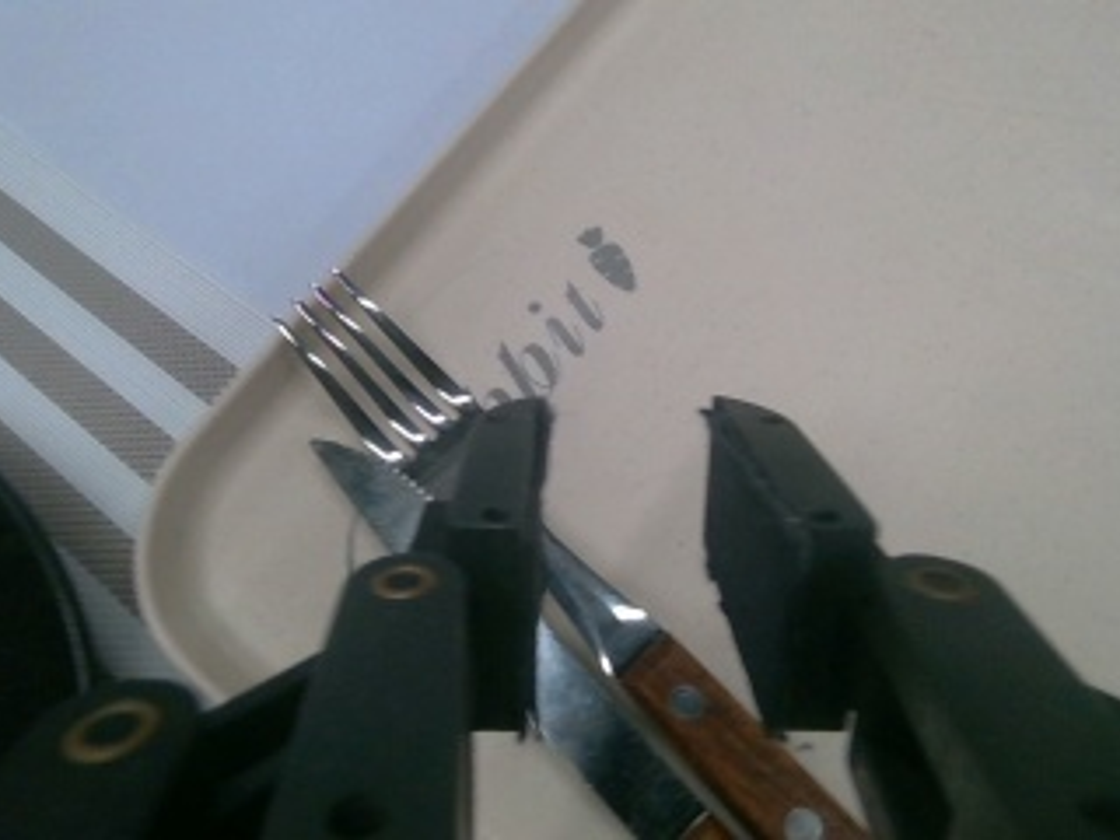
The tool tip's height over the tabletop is five centimetres.
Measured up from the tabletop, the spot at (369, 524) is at zero centimetres.
